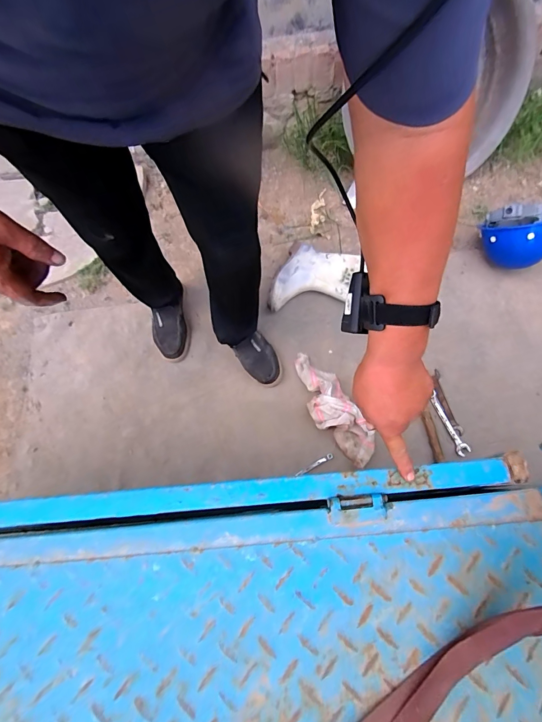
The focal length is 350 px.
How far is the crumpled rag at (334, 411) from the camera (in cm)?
95.8
